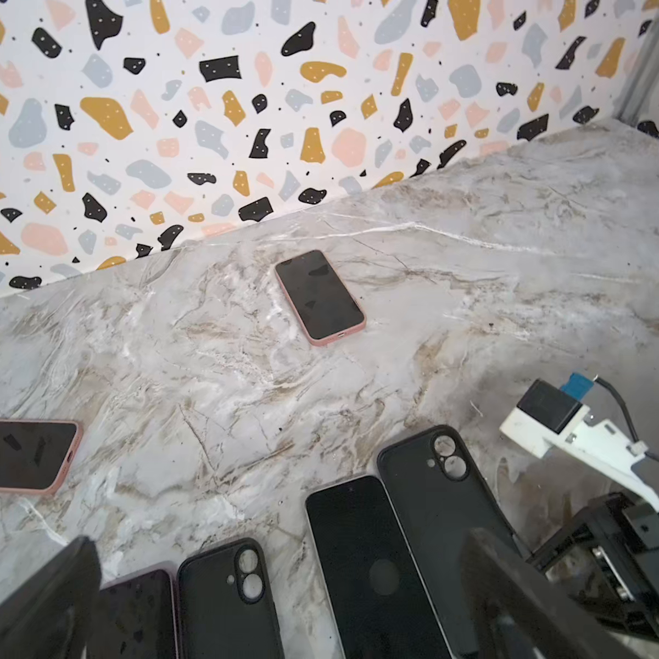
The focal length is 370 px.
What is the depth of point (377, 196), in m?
0.600
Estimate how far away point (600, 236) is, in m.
0.468
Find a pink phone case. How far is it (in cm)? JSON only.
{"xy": [63, 470], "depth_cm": 38.7}
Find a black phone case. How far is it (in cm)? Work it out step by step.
Position in the image: (228, 627)
Endpoints: (179, 606), (272, 597)
Size in pixels = √((272 - 179)² + (606 - 597)²) = 93 px
Actual size ≈ 7.4 cm
Depth = focal length · actual size / size in pixels = 370 · 7.4 / 93 = 29.4 cm
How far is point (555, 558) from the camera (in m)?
0.243
